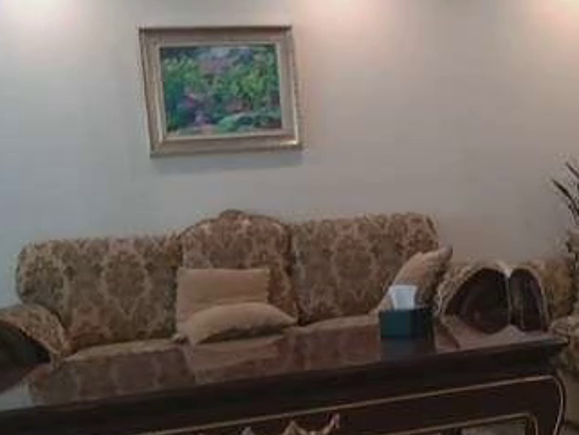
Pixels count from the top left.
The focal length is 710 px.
<question>is the spot at (36, 235) closer than 290 centimetres to the camera
Return a boolean.</question>
<answer>false</answer>
<question>camera to the spot at (531, 73) distance pls
Report lengths in cm.</question>
<answer>409 centimetres</answer>
<question>How far is the spot at (419, 166) away from the spot at (460, 206), in cm?</question>
<answer>33 centimetres</answer>
<question>Guess how far the spot at (347, 74) is from the lens. Report lengths in cm.</question>
<answer>398 centimetres</answer>
<question>What depth does the camera see the spot at (527, 4) at, in cm?</question>
<answer>411 centimetres</answer>
